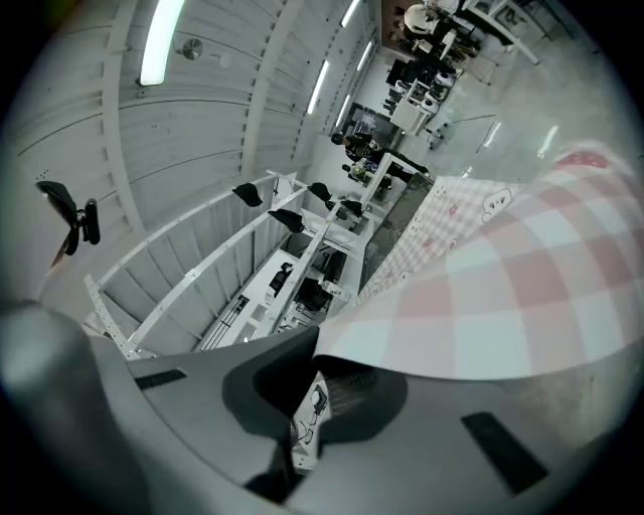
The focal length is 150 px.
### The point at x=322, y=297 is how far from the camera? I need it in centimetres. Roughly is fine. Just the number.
162

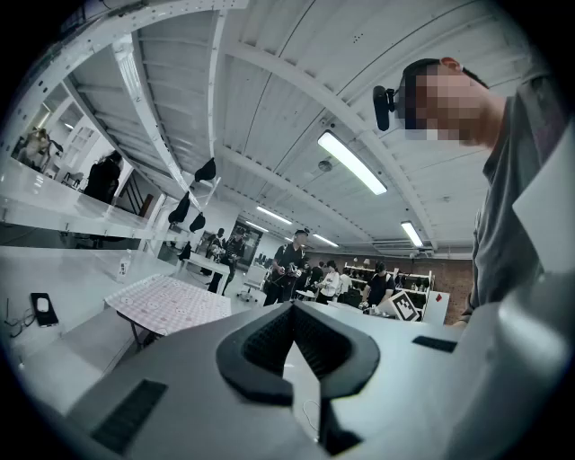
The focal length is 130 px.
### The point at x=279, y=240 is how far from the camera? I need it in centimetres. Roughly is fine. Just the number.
462

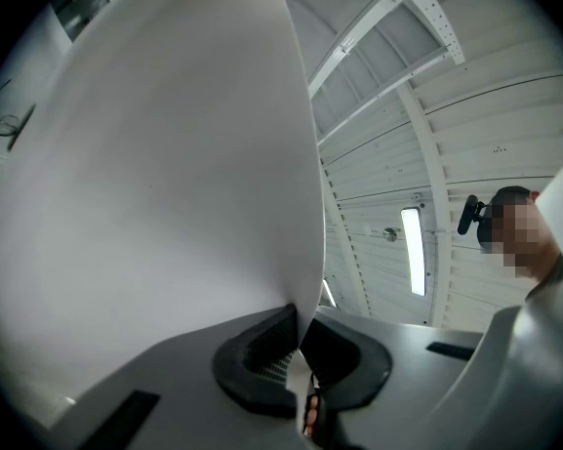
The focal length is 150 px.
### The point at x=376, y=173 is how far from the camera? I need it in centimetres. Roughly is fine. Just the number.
156

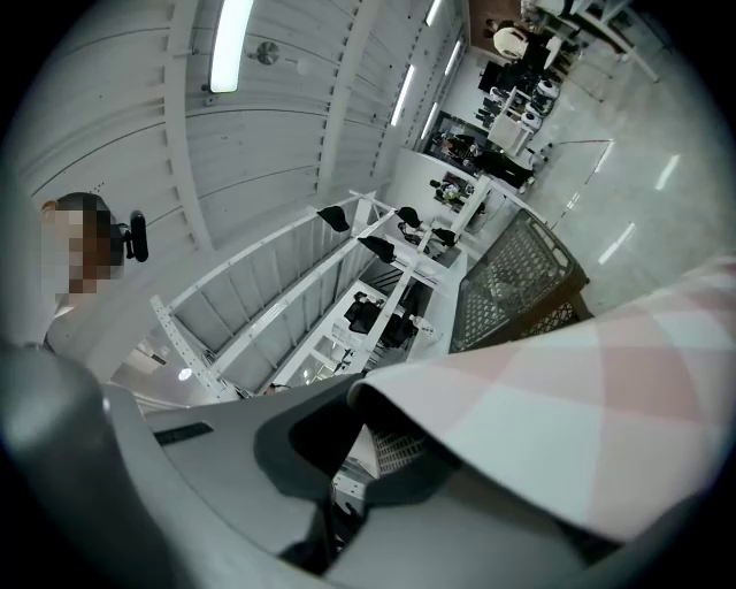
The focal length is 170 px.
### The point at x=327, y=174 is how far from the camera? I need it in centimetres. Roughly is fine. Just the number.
202

